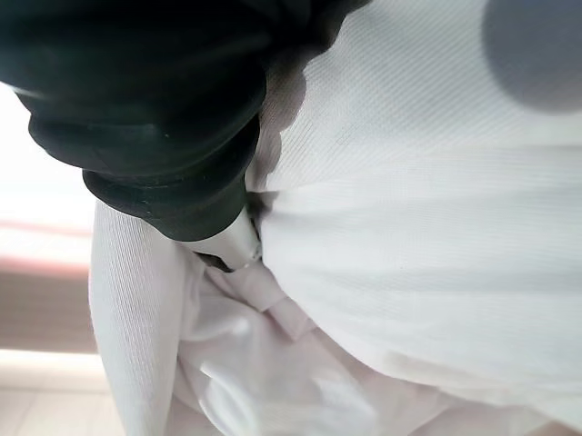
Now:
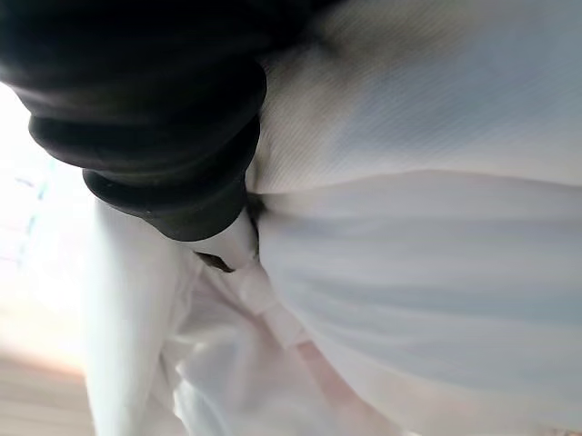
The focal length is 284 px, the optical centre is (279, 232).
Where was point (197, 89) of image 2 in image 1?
on the gripper
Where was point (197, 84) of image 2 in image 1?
on the gripper
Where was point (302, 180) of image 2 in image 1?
moved
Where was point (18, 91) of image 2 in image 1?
on the gripper
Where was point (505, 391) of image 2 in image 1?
out of view
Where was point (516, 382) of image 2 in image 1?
out of view
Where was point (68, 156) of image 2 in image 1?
on the gripper
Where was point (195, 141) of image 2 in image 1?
on the gripper
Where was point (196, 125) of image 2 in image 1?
on the gripper
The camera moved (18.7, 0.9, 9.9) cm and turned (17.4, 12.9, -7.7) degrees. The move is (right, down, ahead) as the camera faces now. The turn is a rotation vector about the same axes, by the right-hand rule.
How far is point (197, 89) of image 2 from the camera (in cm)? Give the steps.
In image 1: it moves with the camera, so can't triangulate
Depth by eye ≈ 5.8 cm
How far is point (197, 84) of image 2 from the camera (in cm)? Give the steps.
In image 1: it moves with the camera, so can't triangulate
Depth by eye ≈ 5.7 cm
